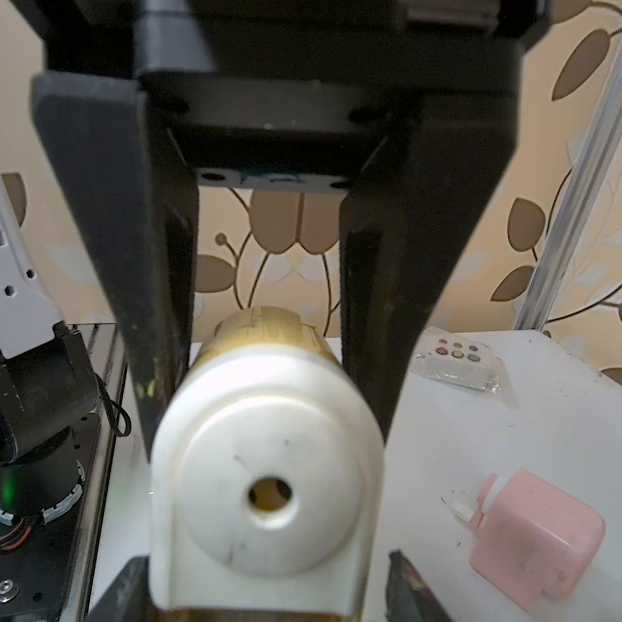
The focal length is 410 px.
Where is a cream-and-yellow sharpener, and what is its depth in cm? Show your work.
Position in the image: (267, 453)
Opposite edges: (152, 513), (376, 516)
Size in the image = √((376 − 152)² + (516 − 513)²) = 224 px
Physical size ≈ 4.3 cm
Distance = focal length × physical size / size in the image = 410 × 4.3 / 224 = 7.9 cm
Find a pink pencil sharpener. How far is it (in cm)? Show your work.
Position in the image: (538, 532)
Opposite edges: (499, 589), (557, 488)
Size in the image = √((557 − 499)² + (589 − 488)²) = 116 px
Physical size ≈ 8.8 cm
Distance = focal length × physical size / size in the image = 410 × 8.8 / 116 = 31.1 cm
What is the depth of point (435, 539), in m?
0.36
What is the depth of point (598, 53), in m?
0.61
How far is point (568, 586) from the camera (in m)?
0.29
